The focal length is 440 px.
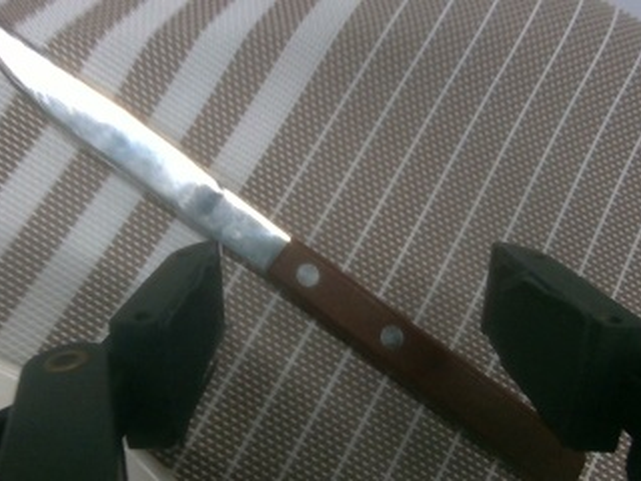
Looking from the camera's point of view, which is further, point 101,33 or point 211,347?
point 101,33

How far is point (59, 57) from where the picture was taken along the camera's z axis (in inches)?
5.12

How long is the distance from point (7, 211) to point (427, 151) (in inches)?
4.94

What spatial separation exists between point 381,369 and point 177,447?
5.9cm

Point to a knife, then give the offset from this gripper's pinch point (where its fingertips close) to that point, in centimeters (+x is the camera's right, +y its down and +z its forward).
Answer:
[341,301], offset (-0.1, 1.1, 1.0)

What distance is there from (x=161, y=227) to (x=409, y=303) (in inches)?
3.00

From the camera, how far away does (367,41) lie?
14.2cm

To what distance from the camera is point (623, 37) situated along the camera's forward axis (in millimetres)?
154

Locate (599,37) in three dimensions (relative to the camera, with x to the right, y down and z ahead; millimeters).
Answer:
(98, -71, 153)

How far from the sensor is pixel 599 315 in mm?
67

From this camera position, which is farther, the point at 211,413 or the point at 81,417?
the point at 211,413

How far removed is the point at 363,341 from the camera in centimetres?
12.0

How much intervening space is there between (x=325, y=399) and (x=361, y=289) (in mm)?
32

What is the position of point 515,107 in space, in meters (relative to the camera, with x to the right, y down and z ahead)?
(0.065, -0.044, 0.144)

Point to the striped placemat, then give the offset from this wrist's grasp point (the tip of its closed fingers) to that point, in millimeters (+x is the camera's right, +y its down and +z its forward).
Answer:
(493, 131), offset (49, -42, 30)

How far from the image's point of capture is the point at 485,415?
114 mm

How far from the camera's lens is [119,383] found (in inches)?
2.57

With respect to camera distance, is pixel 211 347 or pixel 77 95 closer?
pixel 211 347

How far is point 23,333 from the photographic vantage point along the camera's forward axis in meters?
0.12
